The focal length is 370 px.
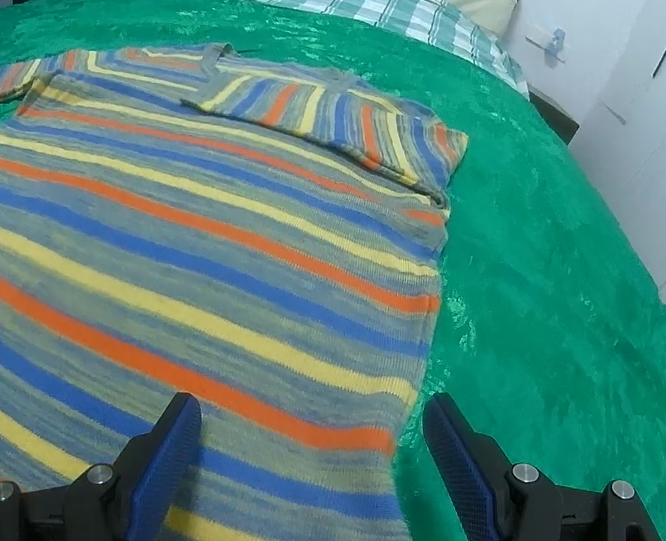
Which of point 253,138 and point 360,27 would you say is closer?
point 253,138

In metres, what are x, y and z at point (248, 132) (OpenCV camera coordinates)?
(-0.060, -0.101, 0.249)

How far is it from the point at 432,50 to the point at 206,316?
0.961m

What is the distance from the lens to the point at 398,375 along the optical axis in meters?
0.151

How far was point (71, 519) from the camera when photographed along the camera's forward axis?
1.82 inches

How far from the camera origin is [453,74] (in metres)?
0.656

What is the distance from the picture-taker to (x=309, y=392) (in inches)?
5.33

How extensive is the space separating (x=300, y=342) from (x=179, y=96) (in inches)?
9.53

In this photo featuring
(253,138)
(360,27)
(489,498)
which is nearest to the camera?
(489,498)

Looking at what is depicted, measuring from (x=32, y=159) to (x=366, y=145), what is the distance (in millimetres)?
245

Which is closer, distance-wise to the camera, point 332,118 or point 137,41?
point 332,118

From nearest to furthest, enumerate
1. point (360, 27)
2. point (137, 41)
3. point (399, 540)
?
point (399, 540) → point (137, 41) → point (360, 27)

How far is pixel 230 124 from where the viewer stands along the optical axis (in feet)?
0.822

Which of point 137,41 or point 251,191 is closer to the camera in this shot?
point 251,191

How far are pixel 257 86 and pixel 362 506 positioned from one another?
333 millimetres

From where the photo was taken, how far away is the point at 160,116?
23.6cm

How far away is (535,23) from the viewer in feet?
4.419

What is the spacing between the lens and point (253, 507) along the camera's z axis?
3.93 inches

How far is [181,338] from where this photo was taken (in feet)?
0.433

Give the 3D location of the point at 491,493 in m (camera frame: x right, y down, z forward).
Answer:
(0.037, 0.049, 0.066)

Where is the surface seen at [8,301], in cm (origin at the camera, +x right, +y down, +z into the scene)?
(-13.9, 1.0, 11.2)

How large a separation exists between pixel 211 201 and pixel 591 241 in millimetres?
370

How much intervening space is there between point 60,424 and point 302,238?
0.464 ft
